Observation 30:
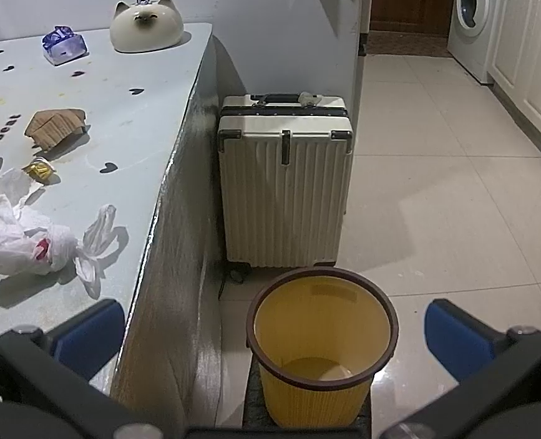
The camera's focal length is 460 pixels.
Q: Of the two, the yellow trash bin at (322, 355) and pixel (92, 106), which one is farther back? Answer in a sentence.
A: In terms of distance to the camera, between the yellow trash bin at (322, 355) and pixel (92, 106) the larger belongs to the yellow trash bin at (322, 355).
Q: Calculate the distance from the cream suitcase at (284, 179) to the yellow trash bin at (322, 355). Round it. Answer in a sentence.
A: The distance of the cream suitcase at (284, 179) from the yellow trash bin at (322, 355) is about 48 cm.
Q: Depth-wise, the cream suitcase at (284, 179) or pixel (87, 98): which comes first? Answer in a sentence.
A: Looking at the cream suitcase at (284, 179) and pixel (87, 98), the camera sits closer to pixel (87, 98).
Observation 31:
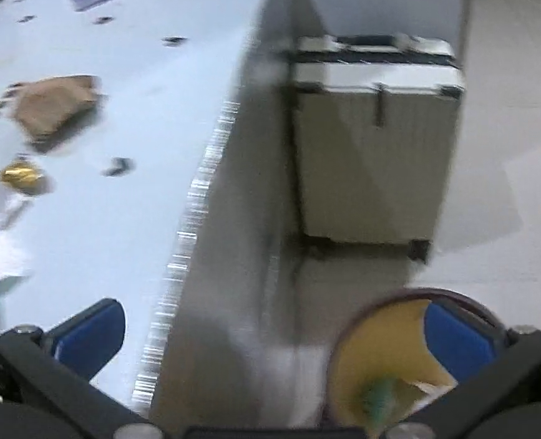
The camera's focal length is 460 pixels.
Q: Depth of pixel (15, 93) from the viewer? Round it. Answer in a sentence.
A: The picture puts pixel (15, 93) at a depth of 59 cm.
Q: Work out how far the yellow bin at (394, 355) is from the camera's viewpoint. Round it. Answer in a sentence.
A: From the lens, the yellow bin at (394, 355) is about 67 cm away.
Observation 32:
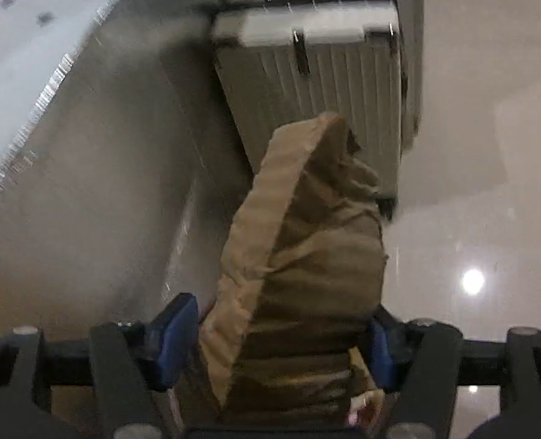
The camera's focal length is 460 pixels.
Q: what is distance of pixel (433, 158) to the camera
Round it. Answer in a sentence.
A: The z-distance from the camera to pixel (433, 158) is 120 cm.
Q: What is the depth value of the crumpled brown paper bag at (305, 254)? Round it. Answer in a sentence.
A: The picture puts the crumpled brown paper bag at (305, 254) at a depth of 10 cm.
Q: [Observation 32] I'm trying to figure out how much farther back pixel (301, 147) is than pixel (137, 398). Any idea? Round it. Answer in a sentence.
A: The difference in camera distance, pixel (301, 147) minus pixel (137, 398), is 3 cm.
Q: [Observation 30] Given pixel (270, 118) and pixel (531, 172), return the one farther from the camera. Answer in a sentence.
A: Of pixel (270, 118) and pixel (531, 172), the one farther from the camera is pixel (531, 172).
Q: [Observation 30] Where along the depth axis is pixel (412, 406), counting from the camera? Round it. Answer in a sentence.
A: Pixel (412, 406) has a depth from the camera of 114 cm.
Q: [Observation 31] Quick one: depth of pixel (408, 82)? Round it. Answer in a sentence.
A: Pixel (408, 82) is at a depth of 84 cm.
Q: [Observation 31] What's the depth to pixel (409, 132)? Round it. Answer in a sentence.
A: Pixel (409, 132) has a depth from the camera of 90 cm.
